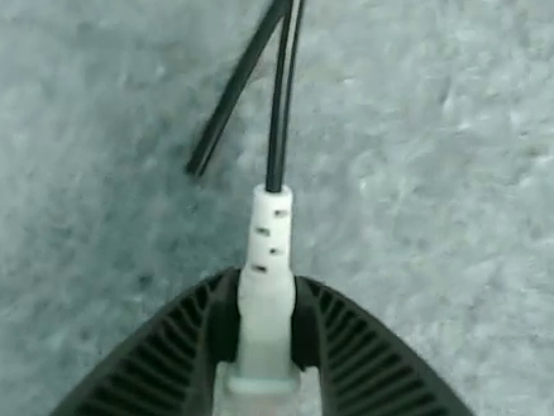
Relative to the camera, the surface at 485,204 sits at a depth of 17.1cm.
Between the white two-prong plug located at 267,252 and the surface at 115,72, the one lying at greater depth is the surface at 115,72.
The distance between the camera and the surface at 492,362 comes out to 16.1cm.
